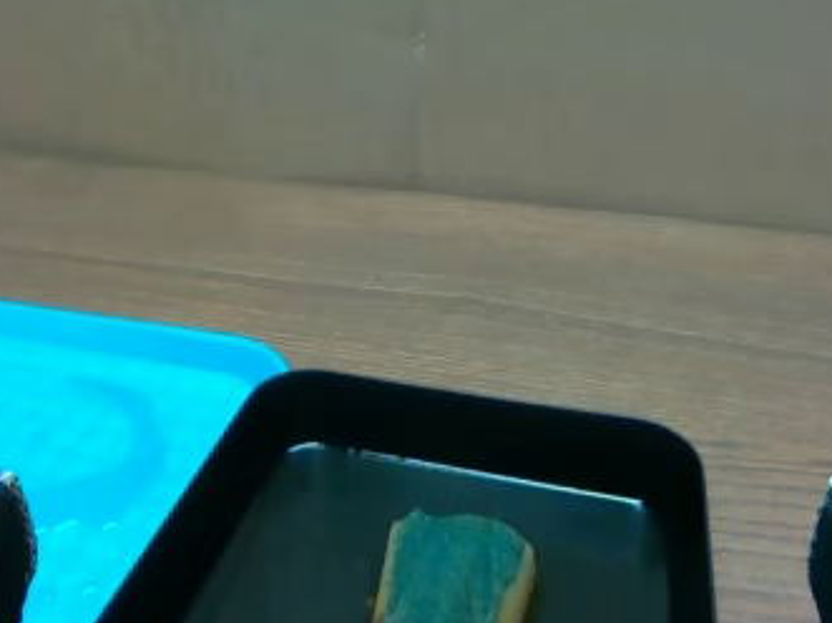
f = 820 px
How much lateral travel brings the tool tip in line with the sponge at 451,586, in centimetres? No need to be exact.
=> 1cm to the right
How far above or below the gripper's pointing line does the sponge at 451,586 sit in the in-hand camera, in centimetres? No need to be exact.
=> 15cm down
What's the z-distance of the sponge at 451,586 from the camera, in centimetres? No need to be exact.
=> 27cm
